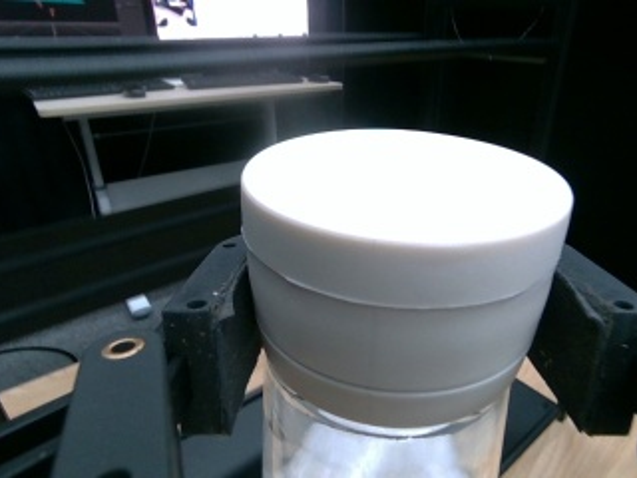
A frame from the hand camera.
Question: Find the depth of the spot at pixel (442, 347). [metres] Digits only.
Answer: 0.06

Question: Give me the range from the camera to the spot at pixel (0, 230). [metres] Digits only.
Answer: 1.95

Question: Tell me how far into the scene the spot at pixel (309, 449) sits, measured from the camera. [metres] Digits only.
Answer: 0.08

